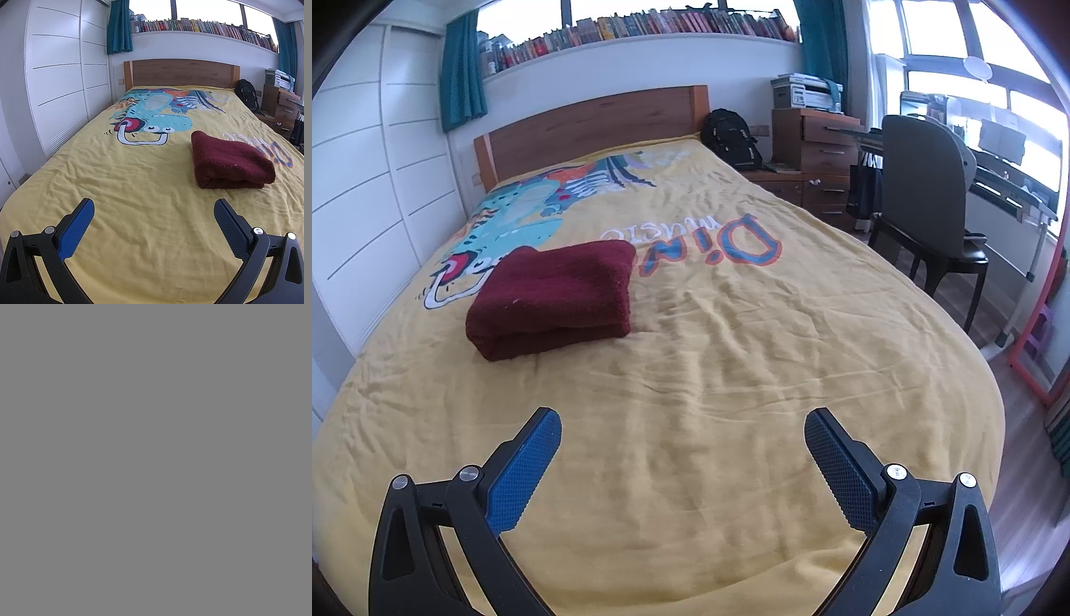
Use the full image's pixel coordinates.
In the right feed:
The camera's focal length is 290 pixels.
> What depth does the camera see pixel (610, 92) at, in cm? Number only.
137.1
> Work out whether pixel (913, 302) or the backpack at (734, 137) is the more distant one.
backpack at (734, 137)
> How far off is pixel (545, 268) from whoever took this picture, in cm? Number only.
39.3
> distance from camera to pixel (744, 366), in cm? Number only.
32.1
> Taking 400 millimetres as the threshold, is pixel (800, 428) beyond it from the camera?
no
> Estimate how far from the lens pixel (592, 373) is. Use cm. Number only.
32.8
